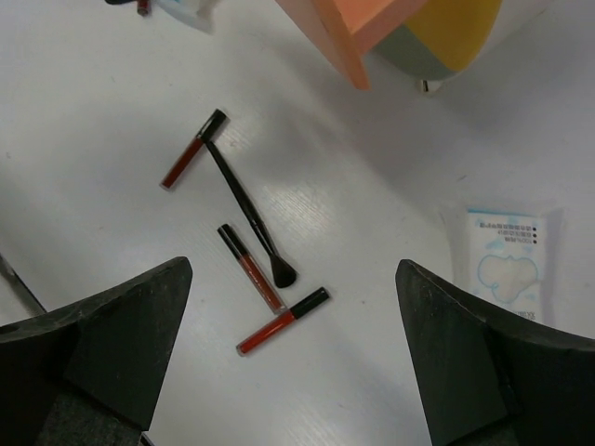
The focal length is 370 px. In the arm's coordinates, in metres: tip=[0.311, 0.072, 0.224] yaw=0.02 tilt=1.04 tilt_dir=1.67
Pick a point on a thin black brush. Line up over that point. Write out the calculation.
Thin black brush: pixel (284, 274)
Spot straight below the gripper: (331, 275)
Gap right in the picture ≈ -0.046 m
Gap up in the picture ≈ 0.001 m
Picture right, in the arm's axes = (cos(yaw), sin(yaw)) = (cos(0.02), sin(0.02)) = (1.000, 0.020)
Picture up, in the arm's axes = (-sin(yaw), cos(yaw)) = (-0.020, 1.000)
Move = gap right · picture right + gap up · picture up = -0.046 · (1.000, 0.020) + 0.001 · (-0.020, 1.000) = (-0.046, 0.000) m
New position = tip + move = (0.311, 0.072) + (-0.046, 0.000) = (0.265, 0.072) m
Length of the move = √((-0.046)² + 0.000²) = 0.046 m
Lined up before moving (within 0.02 m)? 0.046 ≥ 0.02, so no
